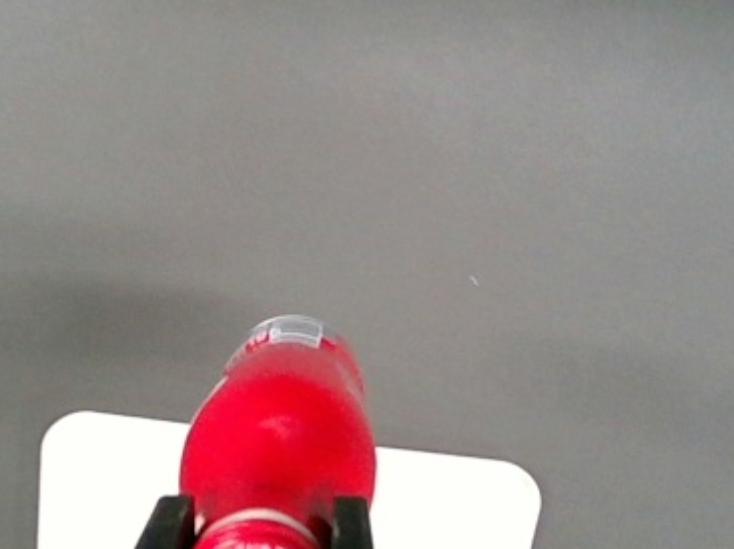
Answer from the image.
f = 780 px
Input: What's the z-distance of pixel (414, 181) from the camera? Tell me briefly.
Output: Pixel (414, 181) lies at roughly 0.536 meters from the camera.
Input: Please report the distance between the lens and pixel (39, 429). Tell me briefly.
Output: In camera coordinates, pixel (39, 429) has a depth of 0.556 meters.
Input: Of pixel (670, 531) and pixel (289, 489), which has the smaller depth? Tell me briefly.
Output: Looking at pixel (670, 531) and pixel (289, 489), the camera sits closer to pixel (289, 489).
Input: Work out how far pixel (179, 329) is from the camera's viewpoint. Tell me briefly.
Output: From the viewpoint of this photo, pixel (179, 329) is 0.547 meters away.
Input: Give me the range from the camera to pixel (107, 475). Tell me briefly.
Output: From where the picture was taken, pixel (107, 475) is about 0.570 meters away.
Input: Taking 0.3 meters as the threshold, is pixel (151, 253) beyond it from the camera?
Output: yes
